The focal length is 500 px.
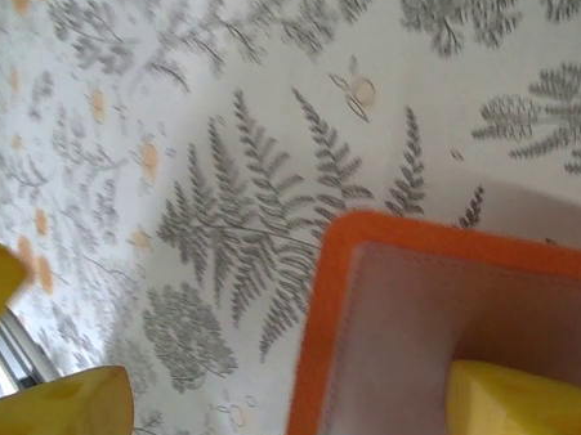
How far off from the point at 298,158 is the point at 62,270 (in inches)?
9.40

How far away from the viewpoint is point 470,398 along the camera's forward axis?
0.277 ft

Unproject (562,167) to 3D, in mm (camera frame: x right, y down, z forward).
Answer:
(59, -11, 109)

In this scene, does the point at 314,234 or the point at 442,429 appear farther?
the point at 314,234

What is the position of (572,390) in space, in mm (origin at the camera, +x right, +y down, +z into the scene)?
(43, 26, 78)

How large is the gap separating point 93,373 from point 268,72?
116 millimetres

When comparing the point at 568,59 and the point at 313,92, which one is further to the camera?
the point at 313,92

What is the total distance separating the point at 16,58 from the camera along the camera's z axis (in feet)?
1.145

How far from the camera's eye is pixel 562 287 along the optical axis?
0.306 ft

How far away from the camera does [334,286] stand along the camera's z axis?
3.91 inches

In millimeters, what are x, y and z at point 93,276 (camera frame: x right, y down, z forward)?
(-118, 35, 301)

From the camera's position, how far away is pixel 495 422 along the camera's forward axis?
76 millimetres

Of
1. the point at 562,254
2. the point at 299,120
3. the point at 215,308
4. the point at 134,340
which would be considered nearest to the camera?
the point at 562,254

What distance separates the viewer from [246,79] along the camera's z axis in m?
0.178

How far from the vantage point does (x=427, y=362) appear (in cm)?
10.0

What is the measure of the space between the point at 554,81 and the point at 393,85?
0.135 ft

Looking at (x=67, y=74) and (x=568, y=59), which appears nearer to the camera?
(x=568, y=59)

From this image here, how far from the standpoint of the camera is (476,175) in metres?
0.124

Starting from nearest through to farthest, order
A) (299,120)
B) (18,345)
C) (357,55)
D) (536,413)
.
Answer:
(536,413) → (357,55) → (299,120) → (18,345)

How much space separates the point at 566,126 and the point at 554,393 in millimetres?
59

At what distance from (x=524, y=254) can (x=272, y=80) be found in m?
0.105

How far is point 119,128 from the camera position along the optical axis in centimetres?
25.2

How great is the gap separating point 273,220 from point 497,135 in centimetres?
8.4
